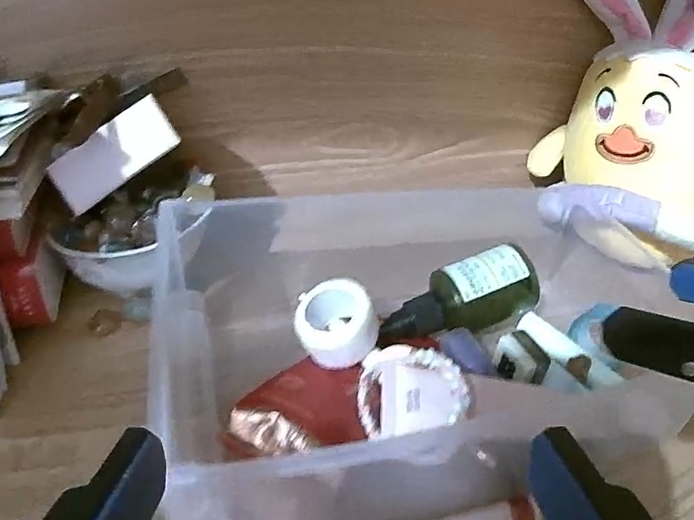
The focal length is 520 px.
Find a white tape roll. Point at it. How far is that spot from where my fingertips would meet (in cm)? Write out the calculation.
Where the fingertips would meet: pixel (345, 431), depth ≈ 13.1 cm
White tape roll: pixel (335, 315), depth ≈ 25.7 cm
Ahead = object depth - fingertip depth = 25.7 - 13.1 = 12.6 cm
Right of the fingertips ≈ -0.5 cm
Down from the fingertips ≈ -2.5 cm
Distance = sqrt(ahead^2 + right^2 + down^2) = sqrt(12.6^2 + (-0.5)^2 + (-2.5)^2) = 12.9 cm
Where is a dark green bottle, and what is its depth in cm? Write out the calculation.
Location: (476, 292)
Edge pixels: (442, 268), (466, 328)
Size in the image = sqrt((466 - 442)^2 + (328 - 268)^2) = 65 px
Actual size ≈ 3.5 cm
Depth = focal length * actual size / size in the image = 520 * 3.5 / 65 = 28.0 cm
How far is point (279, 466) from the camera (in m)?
0.143
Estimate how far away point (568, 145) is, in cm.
38.9
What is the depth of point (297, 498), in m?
0.157
